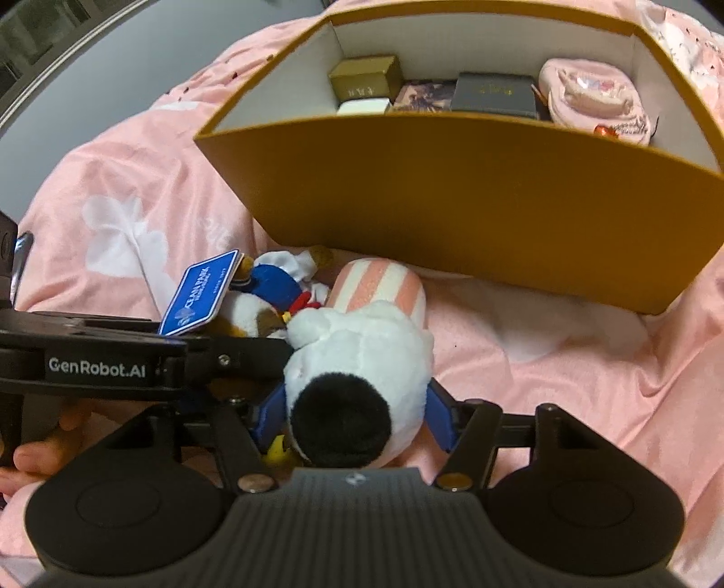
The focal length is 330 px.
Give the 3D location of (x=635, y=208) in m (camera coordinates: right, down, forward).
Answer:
(0.118, -0.041, 0.103)

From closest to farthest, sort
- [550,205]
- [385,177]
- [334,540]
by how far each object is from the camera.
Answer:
[334,540] → [550,205] → [385,177]

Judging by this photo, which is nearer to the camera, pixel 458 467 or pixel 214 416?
pixel 458 467

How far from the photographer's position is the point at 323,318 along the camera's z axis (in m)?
0.141

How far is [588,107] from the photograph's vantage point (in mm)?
173

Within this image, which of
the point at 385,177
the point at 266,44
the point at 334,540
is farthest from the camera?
the point at 266,44

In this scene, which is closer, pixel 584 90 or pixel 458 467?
pixel 458 467

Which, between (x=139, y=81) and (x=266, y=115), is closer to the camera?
(x=266, y=115)

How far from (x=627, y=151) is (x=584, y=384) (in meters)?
0.134

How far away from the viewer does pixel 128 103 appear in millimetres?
898

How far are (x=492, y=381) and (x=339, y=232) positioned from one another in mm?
132

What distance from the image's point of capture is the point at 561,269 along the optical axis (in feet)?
0.541

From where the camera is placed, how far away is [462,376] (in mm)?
182

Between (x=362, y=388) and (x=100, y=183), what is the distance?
317mm

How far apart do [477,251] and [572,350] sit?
87 mm

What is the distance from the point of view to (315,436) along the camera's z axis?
0.112 m

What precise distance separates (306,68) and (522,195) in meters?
0.230

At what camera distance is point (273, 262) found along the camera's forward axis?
0.676ft

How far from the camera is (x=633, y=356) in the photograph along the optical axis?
159 mm

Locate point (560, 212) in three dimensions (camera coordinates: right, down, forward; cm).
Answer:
(9.1, -4.2, 12.8)

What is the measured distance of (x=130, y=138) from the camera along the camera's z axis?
27.6cm

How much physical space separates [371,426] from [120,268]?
0.773ft

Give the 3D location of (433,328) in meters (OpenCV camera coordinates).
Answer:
(0.046, 0.013, 0.200)
